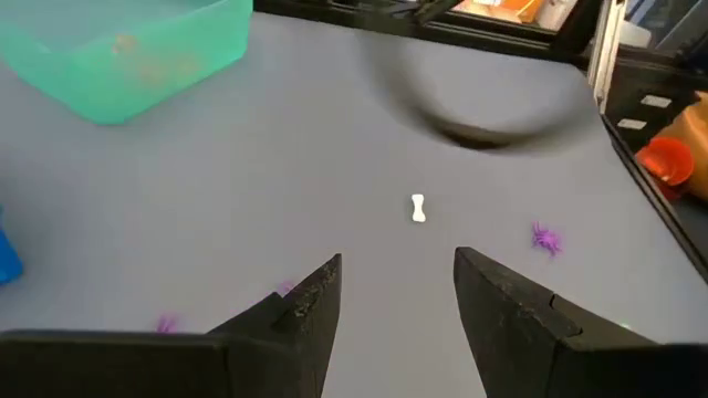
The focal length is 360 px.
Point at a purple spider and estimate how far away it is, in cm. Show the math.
Location: (547, 239)
Endpoints: (533, 232), (561, 249)
Span in the image = √((561 − 533)² + (249 − 232)²) = 33 px
True span ≈ 2.6 cm
Depth = focal length × true span ÷ span in the image = 360 × 2.6 ÷ 33 = 28.4 cm
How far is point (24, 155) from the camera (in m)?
0.248
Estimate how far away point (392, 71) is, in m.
0.402
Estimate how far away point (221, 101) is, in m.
0.320
